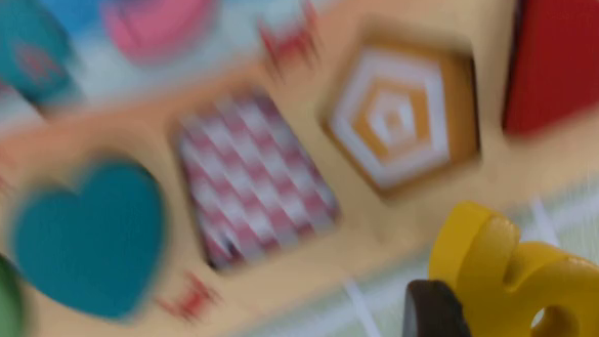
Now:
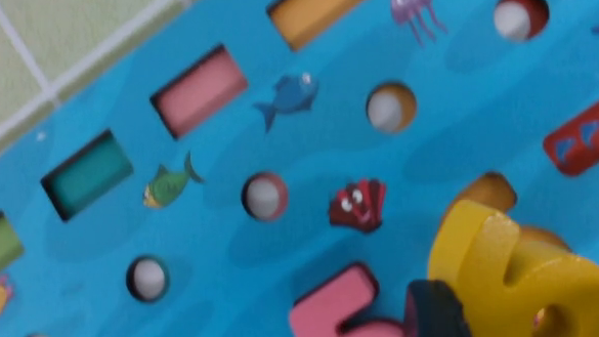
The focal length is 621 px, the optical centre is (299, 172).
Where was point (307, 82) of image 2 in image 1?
out of view
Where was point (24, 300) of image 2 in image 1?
out of view
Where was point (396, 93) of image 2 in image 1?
out of view
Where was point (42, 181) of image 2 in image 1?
out of view
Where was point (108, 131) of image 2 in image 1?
out of view
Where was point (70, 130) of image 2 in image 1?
out of view
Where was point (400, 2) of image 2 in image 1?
out of view
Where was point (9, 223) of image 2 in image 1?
out of view
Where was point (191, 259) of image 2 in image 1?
out of view
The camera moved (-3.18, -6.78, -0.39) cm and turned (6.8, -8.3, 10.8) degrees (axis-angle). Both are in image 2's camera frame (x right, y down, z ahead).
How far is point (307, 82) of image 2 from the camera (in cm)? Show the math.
In image 1: out of view, so can't triangulate
Estimated depth ≈ 15.2 cm
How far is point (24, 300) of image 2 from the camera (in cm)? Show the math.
In image 1: out of view, so can't triangulate
Estimated depth ≈ 16.7 cm
